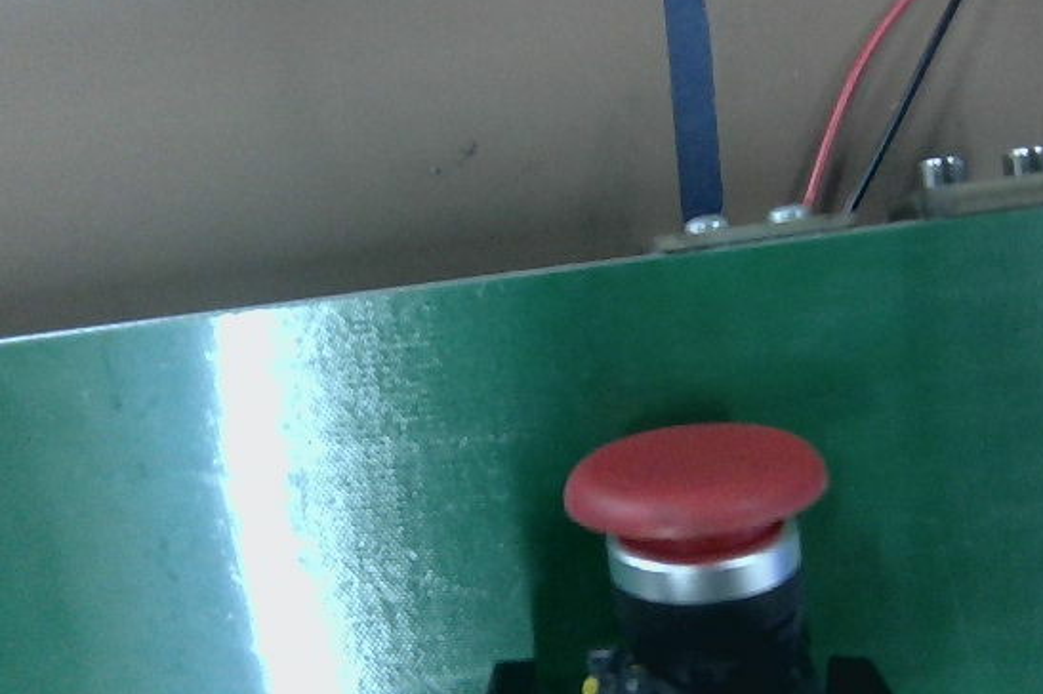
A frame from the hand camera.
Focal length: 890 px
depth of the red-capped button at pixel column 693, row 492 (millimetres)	133
